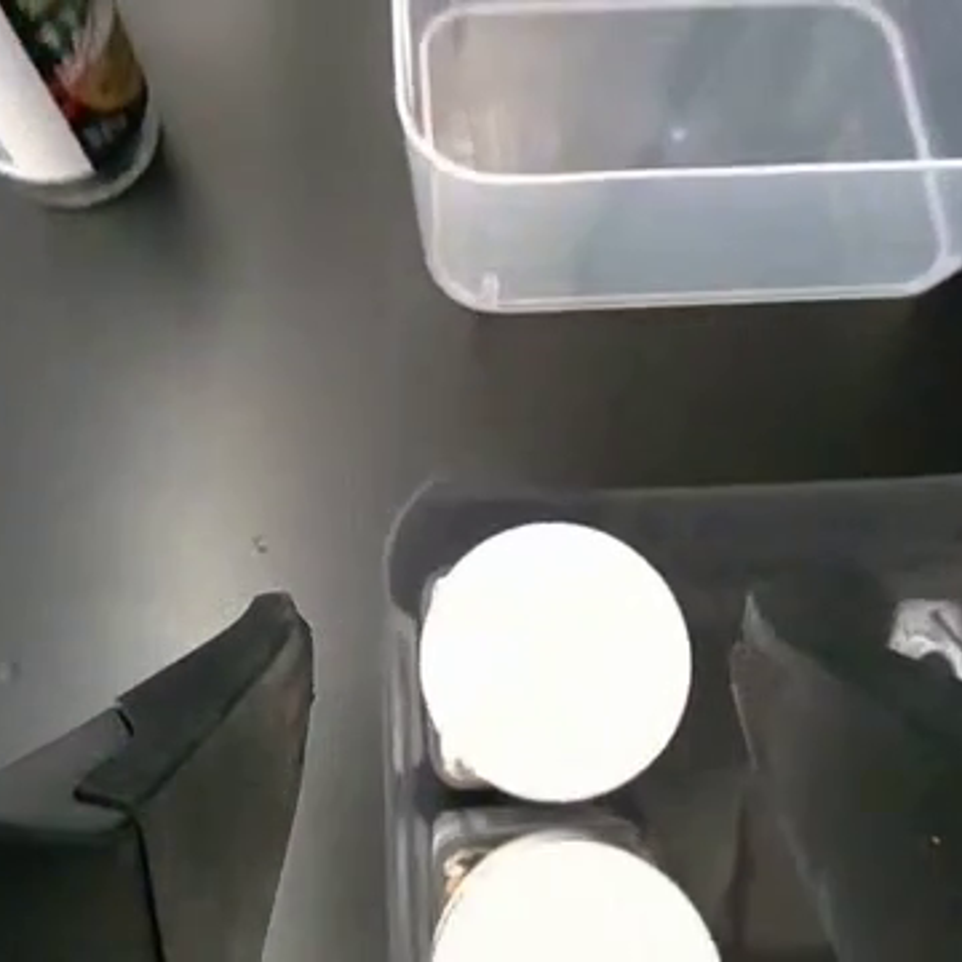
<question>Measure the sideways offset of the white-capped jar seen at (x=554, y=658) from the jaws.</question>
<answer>Right 0.009m</answer>
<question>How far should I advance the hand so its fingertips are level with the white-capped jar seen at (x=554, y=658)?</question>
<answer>0.029m</answer>
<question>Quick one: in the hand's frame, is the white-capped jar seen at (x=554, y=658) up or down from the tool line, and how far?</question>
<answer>Down 0.020m</answer>
